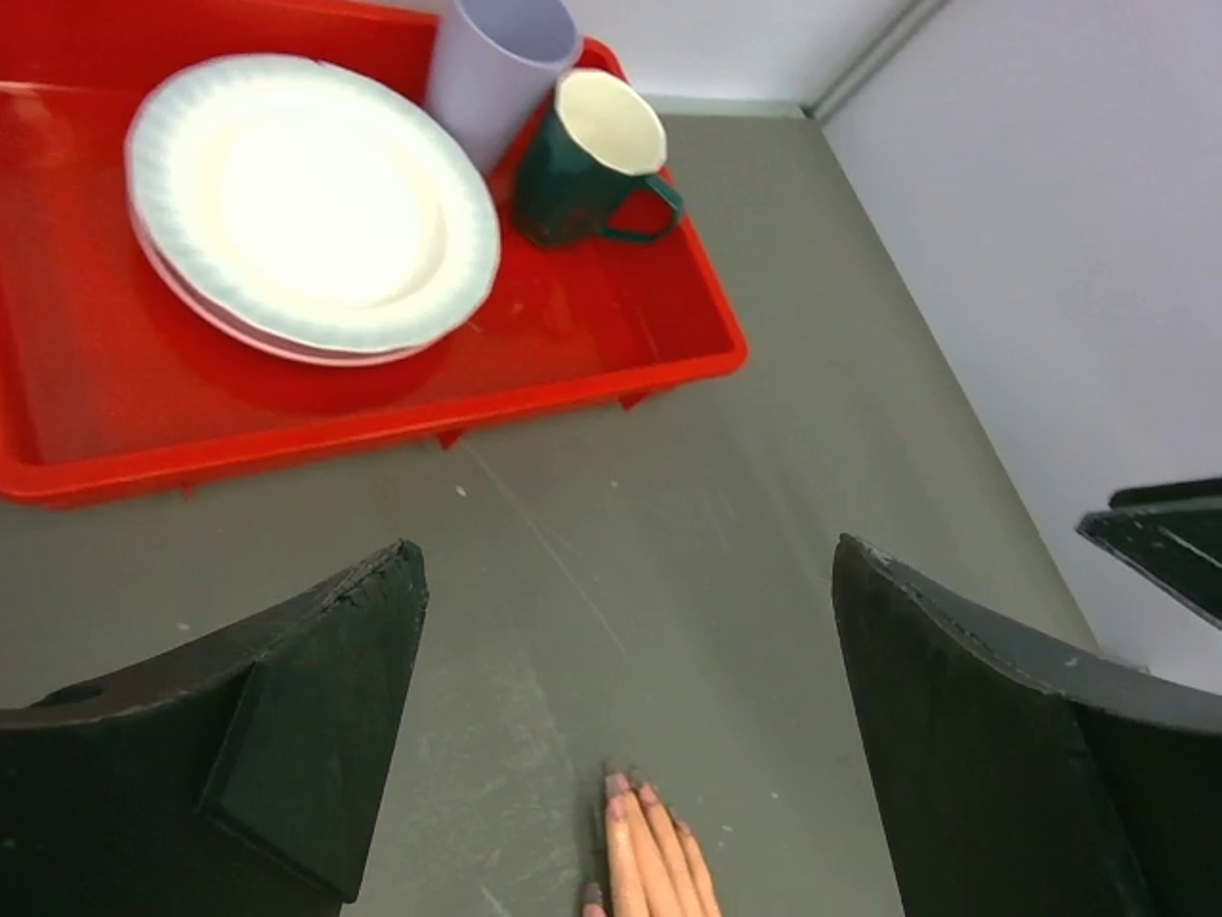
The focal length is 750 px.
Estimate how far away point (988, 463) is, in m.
0.781
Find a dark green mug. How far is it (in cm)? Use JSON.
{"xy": [596, 151], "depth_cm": 48.0}
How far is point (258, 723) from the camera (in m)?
0.085
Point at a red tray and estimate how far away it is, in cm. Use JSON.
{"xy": [128, 400], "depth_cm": 39.6}
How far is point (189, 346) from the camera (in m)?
0.421
